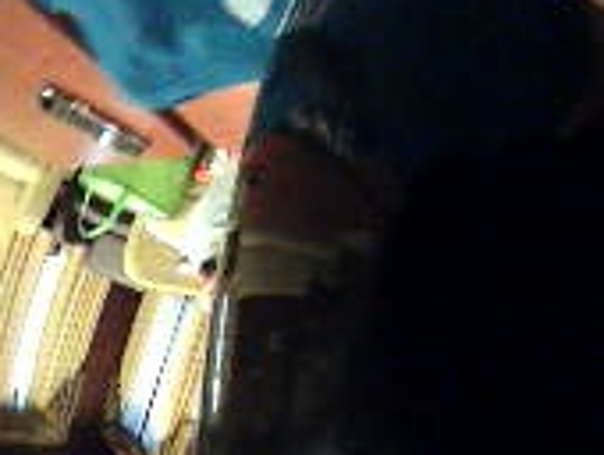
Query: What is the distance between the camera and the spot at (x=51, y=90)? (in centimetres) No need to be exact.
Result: 21
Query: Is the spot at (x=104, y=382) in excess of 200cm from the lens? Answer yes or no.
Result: Yes.
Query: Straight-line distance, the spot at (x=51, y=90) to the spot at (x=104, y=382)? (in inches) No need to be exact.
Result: 168
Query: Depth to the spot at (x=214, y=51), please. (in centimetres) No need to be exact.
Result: 10
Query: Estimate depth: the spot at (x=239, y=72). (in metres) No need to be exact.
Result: 0.12
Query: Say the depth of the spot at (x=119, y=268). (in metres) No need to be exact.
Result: 1.72
